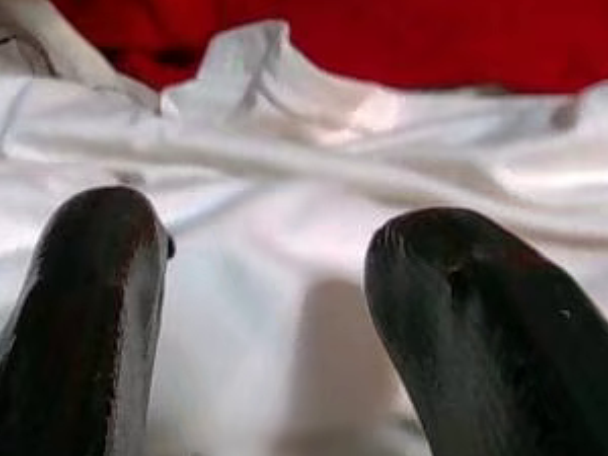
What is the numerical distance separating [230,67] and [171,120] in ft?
0.135

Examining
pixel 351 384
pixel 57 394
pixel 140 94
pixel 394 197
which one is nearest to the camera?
pixel 57 394

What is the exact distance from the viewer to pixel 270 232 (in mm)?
141

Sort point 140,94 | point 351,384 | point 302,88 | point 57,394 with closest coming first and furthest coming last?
point 57,394 < point 351,384 < point 302,88 < point 140,94

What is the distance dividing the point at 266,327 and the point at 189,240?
0.021 meters

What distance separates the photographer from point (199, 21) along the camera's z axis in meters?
0.327

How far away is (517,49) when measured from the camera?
0.232 metres

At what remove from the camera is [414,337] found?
0.331ft

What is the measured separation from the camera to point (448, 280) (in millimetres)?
85

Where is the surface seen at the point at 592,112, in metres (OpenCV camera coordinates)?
(0.066, -0.027, 0.197)

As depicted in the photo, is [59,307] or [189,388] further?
[189,388]

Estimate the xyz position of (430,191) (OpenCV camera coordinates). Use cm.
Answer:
(2.6, -0.8, 17.5)

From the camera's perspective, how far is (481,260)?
84 mm

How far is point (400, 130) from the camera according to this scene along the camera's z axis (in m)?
0.216

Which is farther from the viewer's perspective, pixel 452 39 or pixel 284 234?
pixel 452 39

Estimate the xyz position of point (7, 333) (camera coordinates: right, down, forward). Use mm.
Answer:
(-26, 9, 71)

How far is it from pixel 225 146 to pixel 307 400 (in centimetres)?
8.5

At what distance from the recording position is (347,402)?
0.404 ft

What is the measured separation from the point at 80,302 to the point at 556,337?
41mm

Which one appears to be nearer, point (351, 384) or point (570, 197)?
point (351, 384)

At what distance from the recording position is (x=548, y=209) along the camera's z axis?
18.7 centimetres

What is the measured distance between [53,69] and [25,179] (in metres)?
0.140
